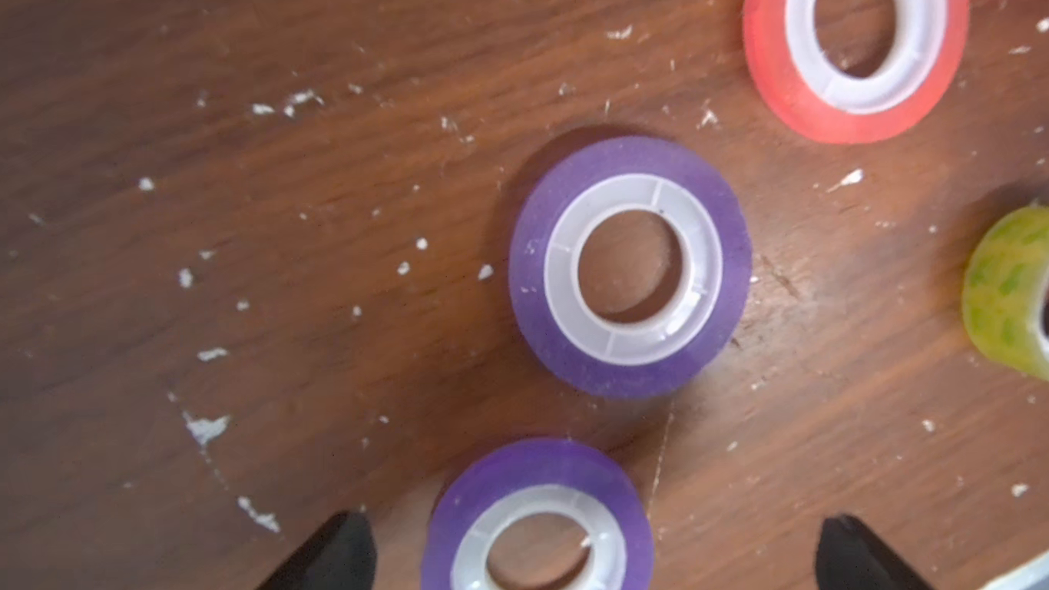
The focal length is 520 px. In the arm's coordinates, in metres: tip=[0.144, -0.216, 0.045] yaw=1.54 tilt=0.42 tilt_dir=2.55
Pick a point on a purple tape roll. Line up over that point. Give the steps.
Purple tape roll: pixel (538, 476)
Spot straight below the gripper: (575, 448)
Gap right in the picture: about -0.009 m
Gap up in the picture: about -0.005 m
Picture right, in the arm's axes = (cos(yaw), sin(yaw)) = (cos(1.54), sin(1.54)) = (0.031, 1.000)
Picture up, in the arm's axes = (-sin(yaw), cos(yaw)) = (-1.000, 0.031)
Move = gap right * picture right + gap up * picture up = -0.009 * (0.031, 1.000) + (-0.005) * (-1.000, 0.031) = (0.005, -0.009) m
Target = tip + move = (0.144, -0.216) + (0.005, -0.009) = (0.149, -0.225) m
Distance to move = sqrt(0.005^2 + (-0.009)^2) = 0.010 m
Lined up before the move (within 0.02 m)? 0.010 < 0.02, so yes
